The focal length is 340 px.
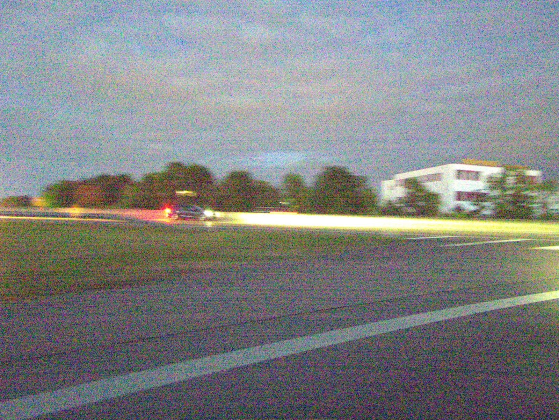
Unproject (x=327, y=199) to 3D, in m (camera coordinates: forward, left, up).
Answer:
(57.35, -8.07, 1.63)

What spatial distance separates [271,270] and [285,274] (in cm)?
65

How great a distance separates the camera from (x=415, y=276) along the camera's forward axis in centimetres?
700

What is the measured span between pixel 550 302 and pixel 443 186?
260 ft

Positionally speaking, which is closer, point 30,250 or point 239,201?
point 30,250

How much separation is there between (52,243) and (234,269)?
261 inches

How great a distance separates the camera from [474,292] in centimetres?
577

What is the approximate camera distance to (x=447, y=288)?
5978mm

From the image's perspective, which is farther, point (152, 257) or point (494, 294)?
point (152, 257)

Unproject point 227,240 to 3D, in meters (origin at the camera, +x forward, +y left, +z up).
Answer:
(12.55, 1.89, -1.06)

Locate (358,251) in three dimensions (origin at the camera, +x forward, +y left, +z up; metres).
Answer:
(11.01, -2.57, -1.28)

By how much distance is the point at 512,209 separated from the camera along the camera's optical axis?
52472 mm

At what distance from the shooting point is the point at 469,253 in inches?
440

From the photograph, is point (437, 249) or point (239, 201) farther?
point (239, 201)

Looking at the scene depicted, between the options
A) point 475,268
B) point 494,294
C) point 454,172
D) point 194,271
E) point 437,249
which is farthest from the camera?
point 454,172

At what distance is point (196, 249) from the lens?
947 cm

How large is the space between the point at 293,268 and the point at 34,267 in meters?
5.17

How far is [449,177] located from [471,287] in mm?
77875

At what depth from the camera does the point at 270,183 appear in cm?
6731

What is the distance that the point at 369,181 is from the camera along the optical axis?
78.9 metres

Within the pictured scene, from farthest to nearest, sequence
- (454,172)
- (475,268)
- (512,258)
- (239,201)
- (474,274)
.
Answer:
(454,172)
(239,201)
(512,258)
(475,268)
(474,274)

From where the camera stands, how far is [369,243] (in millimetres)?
13555

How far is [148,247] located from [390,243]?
962 cm
